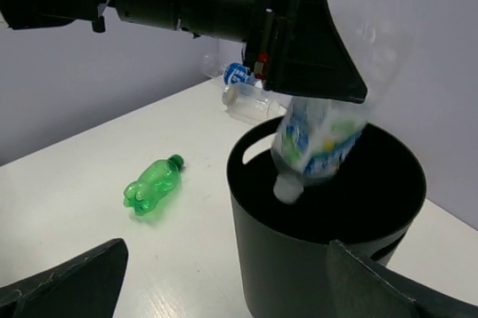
Looking at the picture, what's the actual width of the green bottle? Reply in plain English.
6.0 centimetres wide.
What's the camera depth reading for the green bottle? Reply in plain English.
66.1 centimetres.
